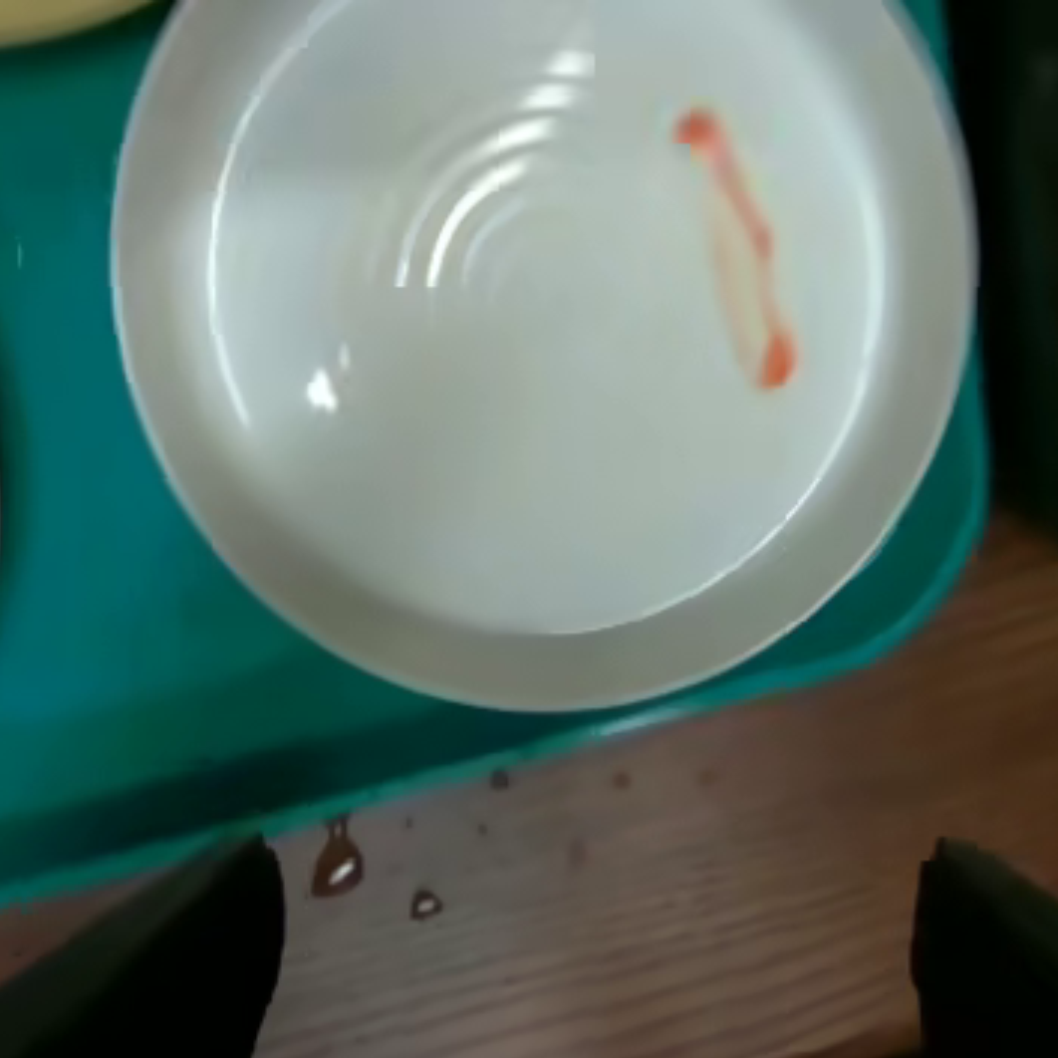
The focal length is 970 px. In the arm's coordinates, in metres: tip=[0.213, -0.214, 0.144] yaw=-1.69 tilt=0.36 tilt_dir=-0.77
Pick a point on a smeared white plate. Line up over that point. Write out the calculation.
Smeared white plate: at (533, 330)
Where the gripper would land: (460, 580)
Error right in the image ≈ 0.017 m
Error up in the image ≈ 0.058 m
Image right, in the arm's axes = (cos(yaw), sin(yaw)) = (cos(-1.69), sin(-1.69)) = (-0.119, -0.993)
Image up, in the arm's axes = (-sin(yaw), cos(yaw)) = (0.993, -0.119)
Move = error right × image right + error up × image up = 0.017 × (-0.119, -0.993) + 0.058 × (0.993, -0.119) = (0.056, -0.024) m
Goal = tip + move = (0.213, -0.214) + (0.056, -0.024) = (0.269, -0.238) m
Distance to move = √(0.056² + (-0.024)²) = 0.061 m
Lined up before the move (within 0.02 m)? 0.061 ≥ 0.02, so no
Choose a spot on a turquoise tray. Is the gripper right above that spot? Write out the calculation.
Turquoise tray: at (58, 718)
Where the gripper would land: (460, 580)
Error right in the image ≈ -0.093 m
Error up in the image ≈ -0.031 m
Image right, in the arm's axes = (cos(yaw), sin(yaw)) = (cos(-1.69), sin(-1.69)) = (-0.119, -0.993)
Image up, in the arm's axes = (-sin(yaw), cos(yaw)) = (0.993, -0.119)
Move = error right × image right + error up × image up = -0.093 × (-0.119, -0.993) + (-0.031) × (0.993, -0.119) = (-0.020, 0.096) m
Goal = tip + move = (0.213, -0.214) + (-0.020, 0.096) = (0.193, -0.118) m
Distance to move = √((-0.020)² + 0.096²) = 0.098 m
Lined up (within 0.02 m)? 0.098 ≥ 0.02, so no
